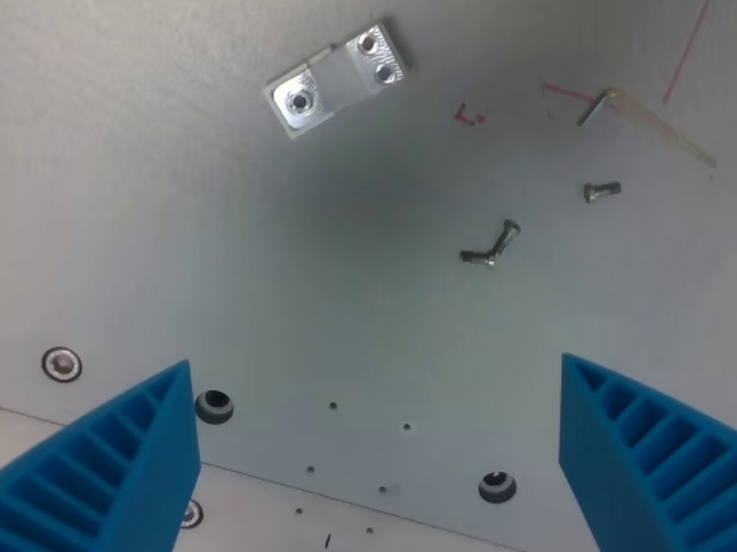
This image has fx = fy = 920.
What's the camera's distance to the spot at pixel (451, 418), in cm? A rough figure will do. 42 centimeters.
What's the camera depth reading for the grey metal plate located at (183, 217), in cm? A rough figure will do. 39 centimeters.
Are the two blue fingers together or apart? The two blue fingers are apart.
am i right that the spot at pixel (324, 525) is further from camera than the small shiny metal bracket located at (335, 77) Yes.
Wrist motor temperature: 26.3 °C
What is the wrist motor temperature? 26.3 °C
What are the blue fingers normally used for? They are used for gripping and picking up objects.
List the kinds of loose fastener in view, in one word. Screws
